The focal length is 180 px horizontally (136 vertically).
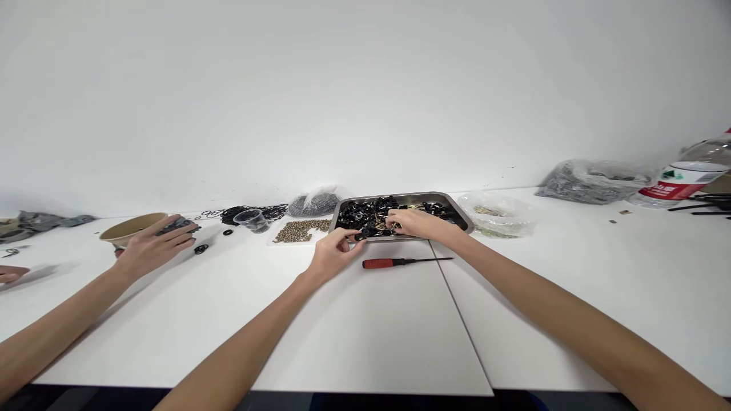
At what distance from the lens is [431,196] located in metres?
0.507

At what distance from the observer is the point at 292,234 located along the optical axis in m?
0.470

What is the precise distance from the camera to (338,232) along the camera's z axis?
0.314m

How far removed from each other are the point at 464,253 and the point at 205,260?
0.553 m

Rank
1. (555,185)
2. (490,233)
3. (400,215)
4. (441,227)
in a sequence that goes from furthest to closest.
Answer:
1. (555,185)
2. (490,233)
3. (400,215)
4. (441,227)

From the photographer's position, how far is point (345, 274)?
1.081 feet

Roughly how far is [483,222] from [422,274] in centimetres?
19.1

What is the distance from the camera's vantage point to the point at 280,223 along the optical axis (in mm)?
520

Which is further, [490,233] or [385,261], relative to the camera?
[490,233]

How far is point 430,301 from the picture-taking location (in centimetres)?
28.0

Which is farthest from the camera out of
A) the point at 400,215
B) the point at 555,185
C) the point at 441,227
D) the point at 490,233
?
the point at 555,185

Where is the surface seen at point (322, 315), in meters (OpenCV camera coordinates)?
(-0.065, 0.227, 0.274)

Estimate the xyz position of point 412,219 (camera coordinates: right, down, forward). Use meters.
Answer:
(0.091, 0.039, 0.340)

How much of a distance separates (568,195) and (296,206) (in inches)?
28.98

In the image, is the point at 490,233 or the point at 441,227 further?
the point at 490,233

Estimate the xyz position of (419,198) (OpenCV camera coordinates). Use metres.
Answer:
(0.173, -0.024, 0.553)

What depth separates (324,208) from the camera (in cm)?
50.1

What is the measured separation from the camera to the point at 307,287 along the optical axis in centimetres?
27.4

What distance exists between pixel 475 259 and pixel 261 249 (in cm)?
45.0

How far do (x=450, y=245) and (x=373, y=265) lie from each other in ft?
0.485

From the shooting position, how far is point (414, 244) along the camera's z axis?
0.391 metres

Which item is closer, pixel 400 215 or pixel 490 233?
pixel 400 215

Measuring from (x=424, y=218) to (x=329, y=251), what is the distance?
0.616ft
